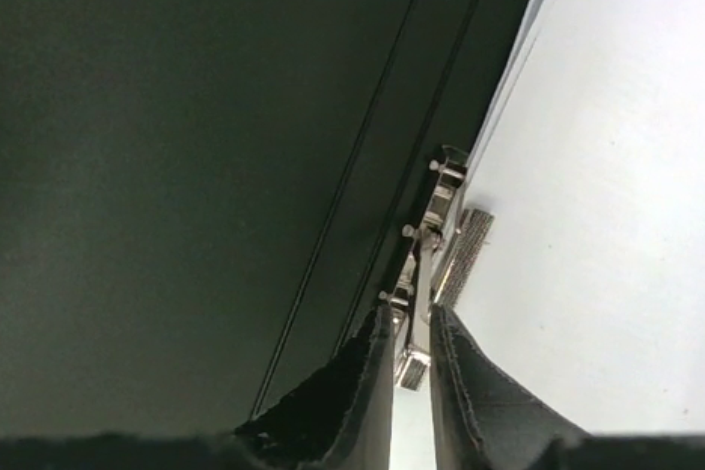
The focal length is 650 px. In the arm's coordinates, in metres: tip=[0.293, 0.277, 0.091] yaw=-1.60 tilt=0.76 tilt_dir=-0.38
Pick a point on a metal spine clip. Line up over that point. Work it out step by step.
Metal spine clip: at (445, 235)
Spot straight below the gripper: (341, 255)
Error right in the image ≈ 0.037 m
Error up in the image ≈ 0.005 m
Image right, in the arm's axes = (cos(yaw), sin(yaw)) = (cos(-1.60), sin(-1.60)) = (-0.029, -1.000)
Image up, in the arm's axes = (-sin(yaw), cos(yaw)) = (1.000, -0.029)
Move = error right · image right + error up · image up = 0.037 · (-0.029, -1.000) + 0.005 · (1.000, -0.029) = (0.004, -0.037) m
Target = tip + move = (0.293, 0.277) + (0.004, -0.037) = (0.297, 0.240) m
Distance to move = √(0.004² + (-0.037)²) = 0.037 m
Lined up before the move (within 0.02 m)? 0.037 ≥ 0.02, so no
